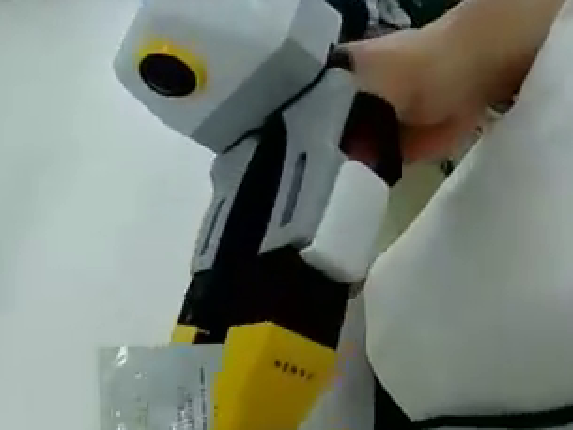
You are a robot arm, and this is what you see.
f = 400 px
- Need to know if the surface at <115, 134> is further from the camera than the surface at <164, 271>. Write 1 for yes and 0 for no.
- 1
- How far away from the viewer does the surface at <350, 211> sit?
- Along the camera's viewing axis, the surface at <350, 211> is 11.4cm out.
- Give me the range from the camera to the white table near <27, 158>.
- The camera is separated from the white table near <27, 158> by 32.4cm.
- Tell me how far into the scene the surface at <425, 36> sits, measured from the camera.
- The surface at <425, 36> sits 16.2cm from the camera.
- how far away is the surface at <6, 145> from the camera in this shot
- From where the picture was taken, the surface at <6, 145> is about 33.1cm away.
